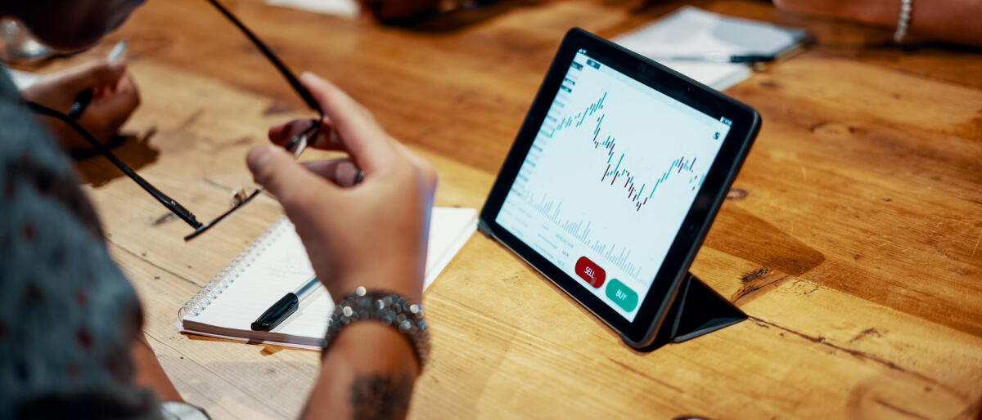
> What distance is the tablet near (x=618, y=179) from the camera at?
54.8 cm
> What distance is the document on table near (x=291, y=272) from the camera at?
62.1 cm
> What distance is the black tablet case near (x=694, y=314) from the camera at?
55.0 cm
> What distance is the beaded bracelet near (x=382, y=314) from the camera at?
43.6 cm
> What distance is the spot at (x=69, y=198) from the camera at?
34.2 cm
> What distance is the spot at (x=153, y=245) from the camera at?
69.0 cm
